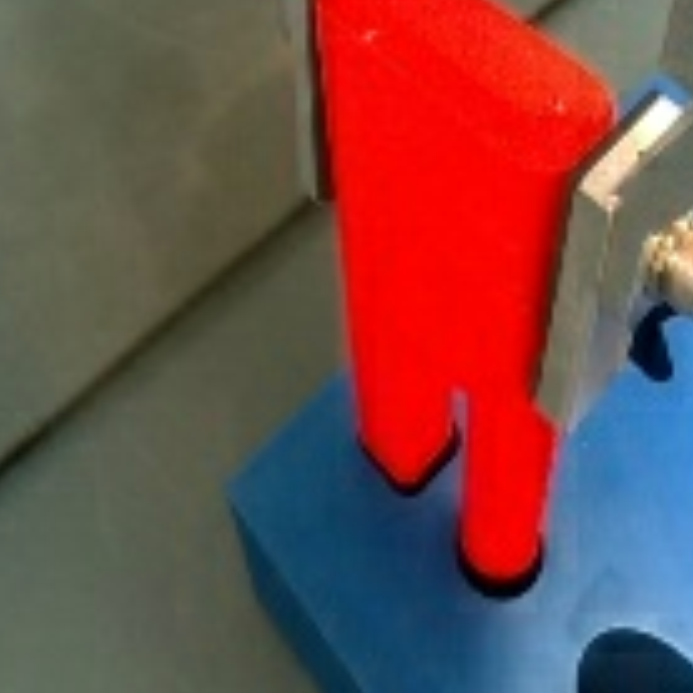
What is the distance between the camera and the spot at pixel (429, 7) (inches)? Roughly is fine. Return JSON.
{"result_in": 5}
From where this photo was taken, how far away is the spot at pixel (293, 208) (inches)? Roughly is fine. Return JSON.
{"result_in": 13}
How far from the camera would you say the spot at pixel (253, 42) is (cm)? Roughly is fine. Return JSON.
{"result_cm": 31}
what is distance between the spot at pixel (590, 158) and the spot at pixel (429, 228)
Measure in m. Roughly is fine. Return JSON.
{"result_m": 0.03}
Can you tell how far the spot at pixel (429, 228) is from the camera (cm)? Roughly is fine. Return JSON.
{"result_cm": 13}
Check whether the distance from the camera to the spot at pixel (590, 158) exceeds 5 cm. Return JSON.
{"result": true}
